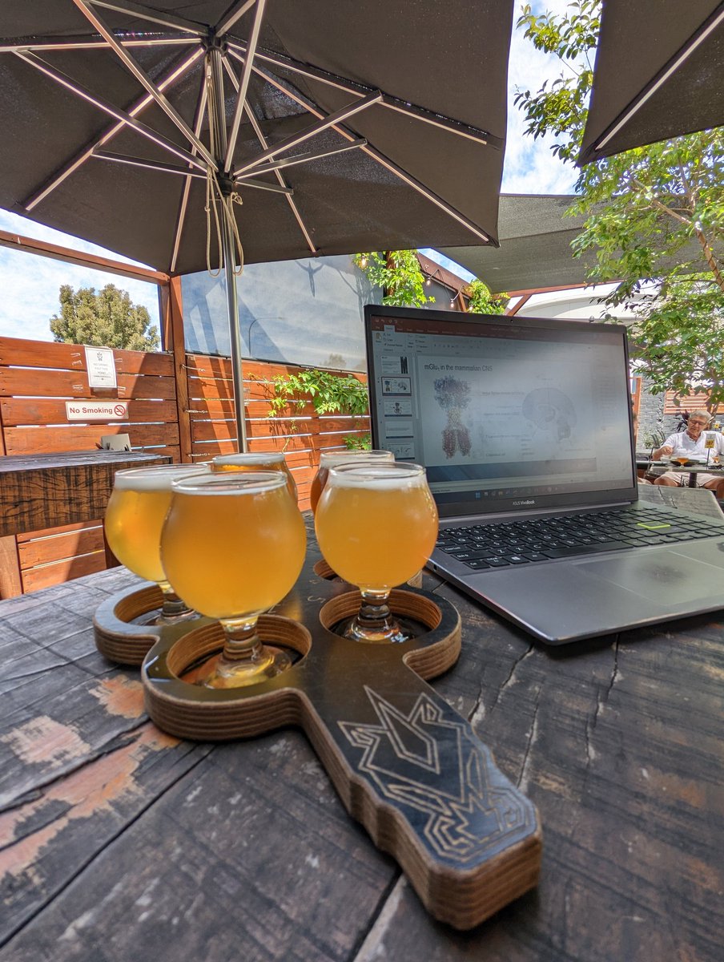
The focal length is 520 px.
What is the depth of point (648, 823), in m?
0.243
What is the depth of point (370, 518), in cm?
33.6
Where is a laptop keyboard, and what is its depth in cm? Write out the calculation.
Location: (565, 537)
Endpoints: (436, 547), (709, 523)
Span in the image = sqrt((709 - 436)**2 + (547 - 523)**2) = 274 px
True span ~ 26.7 cm
Depth = focal length * true span / span in the image = 520 * 26.7 / 274 = 50.7 cm
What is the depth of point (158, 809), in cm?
25.2
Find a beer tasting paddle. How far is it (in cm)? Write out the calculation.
Location: (368, 739)
Endpoints: (110, 600), (537, 870)
Span in the image = sqrt((537 - 110)**2 + (870 - 600)**2) = 505 px
True span ~ 25.8 cm
Depth = focal length * true span / span in the image = 520 * 25.8 / 505 = 26.6 cm
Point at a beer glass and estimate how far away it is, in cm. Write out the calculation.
Location: (235, 562)
Endpoints: (230, 471), (241, 685)
Span in the image = sqrt((241 - 230)**2 + (685 - 471)**2) = 214 px
True span ~ 12.6 cm
Depth = focal length * true span / span in the image = 520 * 12.6 / 214 = 30.6 cm
